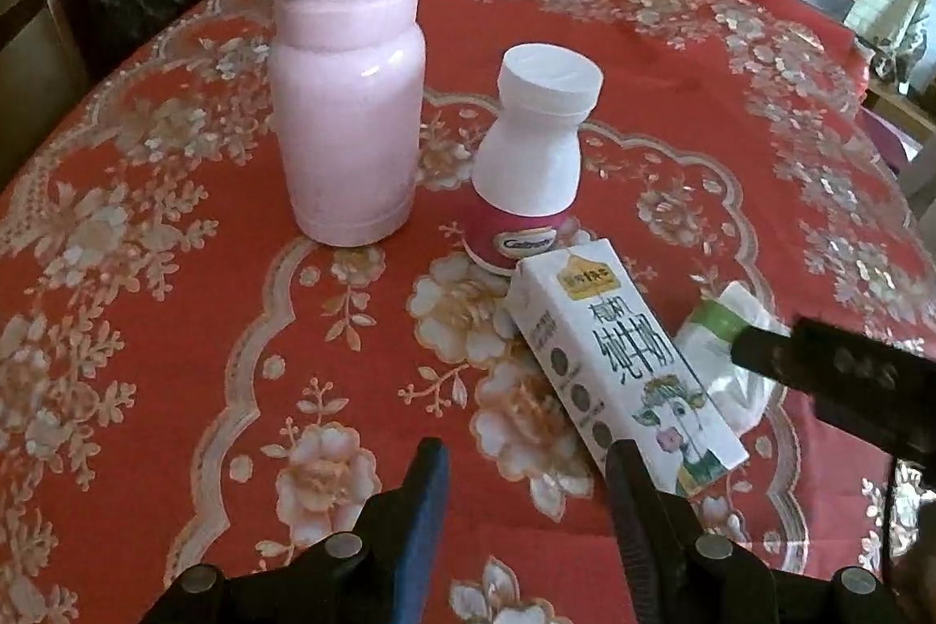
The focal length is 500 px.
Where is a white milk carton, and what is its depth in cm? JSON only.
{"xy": [620, 378], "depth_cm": 18.4}
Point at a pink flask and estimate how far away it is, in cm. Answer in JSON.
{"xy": [347, 58], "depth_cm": 15.2}
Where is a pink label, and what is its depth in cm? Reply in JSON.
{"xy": [499, 239], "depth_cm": 22.3}
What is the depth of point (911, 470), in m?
0.24
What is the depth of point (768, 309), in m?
0.28
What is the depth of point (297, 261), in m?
0.23
